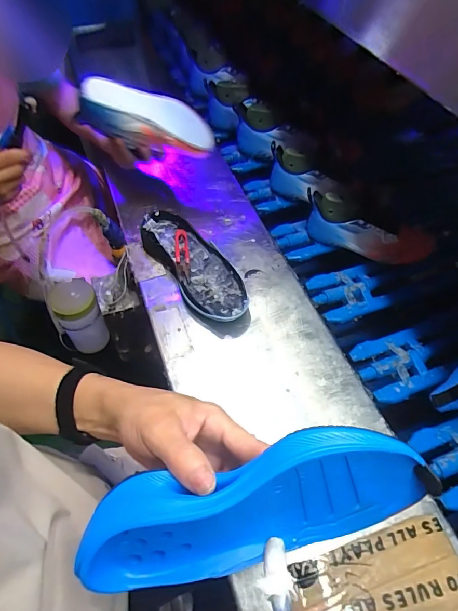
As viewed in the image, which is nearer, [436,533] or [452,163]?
[436,533]

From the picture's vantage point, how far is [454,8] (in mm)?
534

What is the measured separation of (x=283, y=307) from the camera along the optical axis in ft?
1.896

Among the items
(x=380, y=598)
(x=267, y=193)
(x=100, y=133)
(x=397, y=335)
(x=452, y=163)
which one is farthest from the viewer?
(x=452, y=163)

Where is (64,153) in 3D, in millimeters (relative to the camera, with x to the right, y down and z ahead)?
(-434, -402, 1004)

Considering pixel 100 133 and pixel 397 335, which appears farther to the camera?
pixel 100 133

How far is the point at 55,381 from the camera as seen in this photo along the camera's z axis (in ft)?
1.223

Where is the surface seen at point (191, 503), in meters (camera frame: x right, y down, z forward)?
(-0.025, 0.130, 0.250)

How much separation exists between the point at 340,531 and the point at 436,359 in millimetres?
375

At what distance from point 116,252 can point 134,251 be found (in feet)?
0.103

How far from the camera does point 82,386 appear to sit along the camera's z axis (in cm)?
35.8

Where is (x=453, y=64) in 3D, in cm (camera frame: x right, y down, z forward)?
(38.9, -41.8, 65.8)

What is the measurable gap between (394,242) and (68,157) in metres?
0.843

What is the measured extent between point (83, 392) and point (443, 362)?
500mm

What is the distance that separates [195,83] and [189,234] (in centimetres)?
59.3

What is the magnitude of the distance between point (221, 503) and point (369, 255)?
1.761 feet

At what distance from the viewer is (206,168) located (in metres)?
0.786

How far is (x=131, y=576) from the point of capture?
0.271 m

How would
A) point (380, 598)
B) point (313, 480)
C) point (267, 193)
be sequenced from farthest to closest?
point (267, 193) > point (380, 598) > point (313, 480)

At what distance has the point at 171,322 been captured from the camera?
56.0 centimetres

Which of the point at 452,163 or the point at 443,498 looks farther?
the point at 452,163

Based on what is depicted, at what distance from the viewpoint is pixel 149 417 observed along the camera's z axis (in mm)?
295

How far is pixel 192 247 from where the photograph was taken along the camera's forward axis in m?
0.636
